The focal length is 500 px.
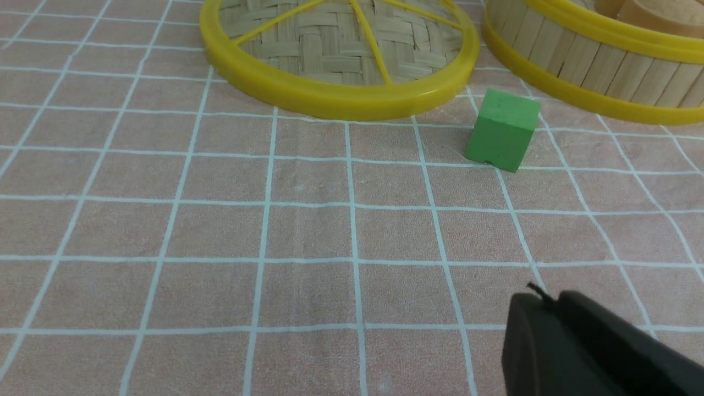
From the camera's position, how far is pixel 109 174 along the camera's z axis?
28.1 cm

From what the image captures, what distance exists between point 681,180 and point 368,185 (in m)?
0.22

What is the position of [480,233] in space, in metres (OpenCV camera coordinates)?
(0.071, 0.017, 0.281)

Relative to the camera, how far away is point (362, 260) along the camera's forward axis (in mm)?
257

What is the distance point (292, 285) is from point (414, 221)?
81mm

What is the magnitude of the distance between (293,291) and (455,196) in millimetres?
118

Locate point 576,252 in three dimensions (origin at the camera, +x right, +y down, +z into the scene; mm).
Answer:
(124, 27, 279)

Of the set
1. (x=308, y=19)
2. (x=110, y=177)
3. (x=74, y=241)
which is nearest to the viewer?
(x=74, y=241)

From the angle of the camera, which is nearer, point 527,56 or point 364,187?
point 364,187

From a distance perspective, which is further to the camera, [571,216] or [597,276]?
[571,216]

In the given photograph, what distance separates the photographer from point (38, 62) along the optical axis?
0.35m

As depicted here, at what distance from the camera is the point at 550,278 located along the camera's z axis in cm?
26.4

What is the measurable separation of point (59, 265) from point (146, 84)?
0.15m

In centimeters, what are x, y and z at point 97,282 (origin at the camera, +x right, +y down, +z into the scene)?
(-12.0, 3.6, 23.2)

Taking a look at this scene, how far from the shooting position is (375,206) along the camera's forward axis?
0.940ft

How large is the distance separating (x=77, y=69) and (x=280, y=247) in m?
0.21

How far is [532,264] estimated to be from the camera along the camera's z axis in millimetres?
269

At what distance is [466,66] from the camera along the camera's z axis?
378mm

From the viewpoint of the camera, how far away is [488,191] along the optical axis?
12.03 inches

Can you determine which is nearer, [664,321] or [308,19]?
[664,321]

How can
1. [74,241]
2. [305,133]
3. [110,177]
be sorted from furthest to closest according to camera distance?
[305,133]
[110,177]
[74,241]

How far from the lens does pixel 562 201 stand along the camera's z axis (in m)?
0.31

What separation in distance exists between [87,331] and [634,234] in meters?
0.29
